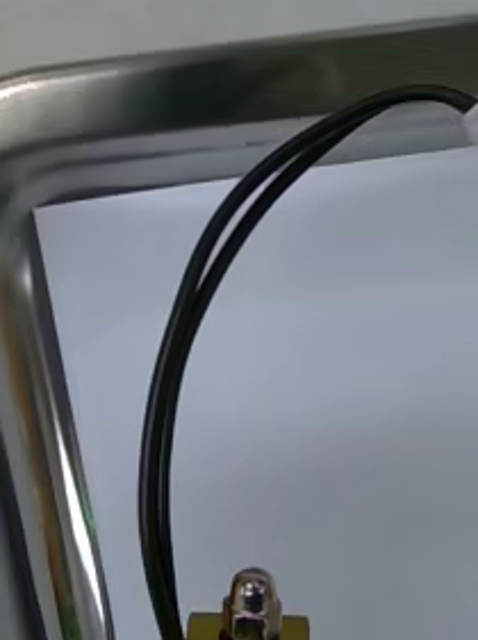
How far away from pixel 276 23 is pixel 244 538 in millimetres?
100

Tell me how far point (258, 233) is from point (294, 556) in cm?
6.8

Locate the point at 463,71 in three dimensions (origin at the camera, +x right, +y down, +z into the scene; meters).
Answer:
(0.034, -0.037, 0.132)

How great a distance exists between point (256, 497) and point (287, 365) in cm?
2.8

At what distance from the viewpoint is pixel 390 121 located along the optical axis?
0.480 feet

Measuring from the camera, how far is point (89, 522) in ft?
0.583

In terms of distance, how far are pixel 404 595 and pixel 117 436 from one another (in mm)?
71

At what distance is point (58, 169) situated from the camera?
14.3 centimetres

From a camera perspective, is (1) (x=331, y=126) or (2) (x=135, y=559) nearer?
(1) (x=331, y=126)

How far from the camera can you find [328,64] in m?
0.130

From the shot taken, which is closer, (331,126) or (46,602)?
(331,126)

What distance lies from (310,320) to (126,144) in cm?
5.5

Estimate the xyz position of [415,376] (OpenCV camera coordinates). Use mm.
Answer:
(35, 11, 177)

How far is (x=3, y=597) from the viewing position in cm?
16.1

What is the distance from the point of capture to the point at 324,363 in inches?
6.86

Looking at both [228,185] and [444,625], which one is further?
[444,625]

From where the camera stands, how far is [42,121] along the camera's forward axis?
0.425ft

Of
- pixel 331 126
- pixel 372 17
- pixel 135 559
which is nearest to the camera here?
pixel 331 126

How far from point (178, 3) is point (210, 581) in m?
0.113

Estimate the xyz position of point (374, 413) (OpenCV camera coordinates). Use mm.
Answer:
(27, 18, 178)

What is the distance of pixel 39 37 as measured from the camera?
0.154m

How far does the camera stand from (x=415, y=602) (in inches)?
7.56

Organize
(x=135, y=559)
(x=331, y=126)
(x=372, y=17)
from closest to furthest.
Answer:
(x=331, y=126) < (x=372, y=17) < (x=135, y=559)
